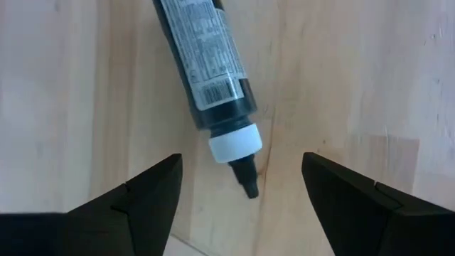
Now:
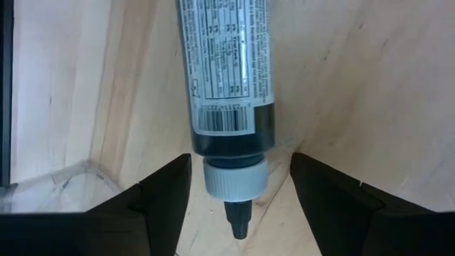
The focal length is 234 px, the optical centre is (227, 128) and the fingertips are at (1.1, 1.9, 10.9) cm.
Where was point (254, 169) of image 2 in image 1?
[248, 128]
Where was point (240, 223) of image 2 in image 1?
[250, 182]
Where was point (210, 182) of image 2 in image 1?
[216, 149]
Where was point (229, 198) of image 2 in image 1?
[233, 158]
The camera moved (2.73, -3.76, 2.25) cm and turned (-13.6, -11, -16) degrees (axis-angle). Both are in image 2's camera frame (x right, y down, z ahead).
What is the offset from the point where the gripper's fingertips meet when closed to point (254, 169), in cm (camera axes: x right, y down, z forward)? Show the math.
Match in image 1: (248, 128)
Lens distortion: small
Corrected for the turn = (248, 128) rotated by (13.6, 11, 16) degrees = (303, 84)
Shift in y = 84 - 169 = -85 px
Pixels from centre = 84 - 128 = -44 px
Depth = (focal length × move down - pixels from centre × move ahead) / shift = (234 × (-3.76) - (-44) × 2.25) / (-85) = (-879.84 - (-99)) / (-85) = -780.84 / (-85) = 9.2 cm
Right of the camera = (x - centre x) × depth / focal length = (254 - 227) × 9.2 / 234 = 1.1 cm
Down from the camera = (y - centre y) × depth / focal length = (169 - 128) × 9.2 / 234 = 1.6 cm
Offset = (right, down, depth) - fingertips = (1.1, 1.6, 9.2) - (1.1, 1.9, 10.9) = (0.0, -0.3, -1.7) cm
Between the fingers? yes
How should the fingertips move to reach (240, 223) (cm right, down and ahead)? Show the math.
Match in image 1: (250, 182)
Lens distortion: small
Corrected for the turn = (250, 182) rotated by (13.6, 11, 16) degrees = (287, 137)
Shift in y = 137 - 223 = -86 px
Pixels from centre = 137 - 128 = 9 px
Depth = (focal length × move down - pixels from centre × move ahead) / shift = (234 × (-3.76) - 9 × 2.25) / (-86) = (-879.84 - 20.25) / (-86) = -900.09 / (-86) = 10.5 cm
Right of the camera = (x - centre x) × depth / focal length = (240 - 227) × 10.5 / 234 = 0.6 cm
Down from the camera = (y - centre y) × depth / focal length = (223 - 128) × 10.5 / 234 = 4.3 cm
Offset = (right, down, depth) - fingertips = (0.6, 4.3, 10.5) - (1.1, 1.9, 10.9) = (-0.5, 2.4, -0.4) cm
Between the fingers? no
